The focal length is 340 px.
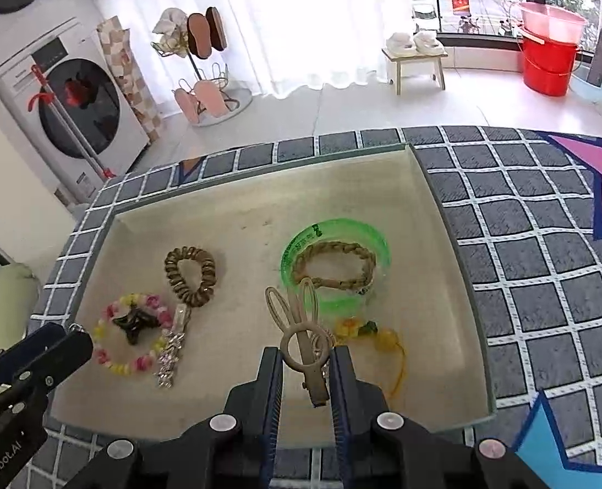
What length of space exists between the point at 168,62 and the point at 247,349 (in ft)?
6.22

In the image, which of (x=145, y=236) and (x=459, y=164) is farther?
(x=145, y=236)

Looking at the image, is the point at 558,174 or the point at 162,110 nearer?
the point at 558,174

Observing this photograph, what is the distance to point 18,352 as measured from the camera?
13.6 centimetres

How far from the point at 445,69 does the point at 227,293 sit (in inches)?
72.81

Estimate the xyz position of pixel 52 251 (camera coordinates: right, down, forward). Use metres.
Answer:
(-0.773, 0.003, 0.846)

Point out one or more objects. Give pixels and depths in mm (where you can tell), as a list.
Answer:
- yellow cord bracelet [383, 344]
- tan rabbit-ear hair clip [304, 337]: 130 mm
- braided bracelet [333, 263]

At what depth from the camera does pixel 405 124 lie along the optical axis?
1287 mm

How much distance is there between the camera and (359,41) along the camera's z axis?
143.6cm

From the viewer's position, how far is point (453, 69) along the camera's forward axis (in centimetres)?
153.8

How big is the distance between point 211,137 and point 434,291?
156.9 cm

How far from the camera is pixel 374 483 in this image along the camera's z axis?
5.9 cm

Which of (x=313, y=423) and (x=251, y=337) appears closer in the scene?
(x=313, y=423)

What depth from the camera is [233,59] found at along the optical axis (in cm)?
157.4

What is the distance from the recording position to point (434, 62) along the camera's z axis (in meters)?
1.35

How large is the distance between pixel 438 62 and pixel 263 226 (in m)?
1.48

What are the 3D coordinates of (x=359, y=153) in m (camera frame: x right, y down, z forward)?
(0.046, -0.074, 0.263)

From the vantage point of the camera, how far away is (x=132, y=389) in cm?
20.7
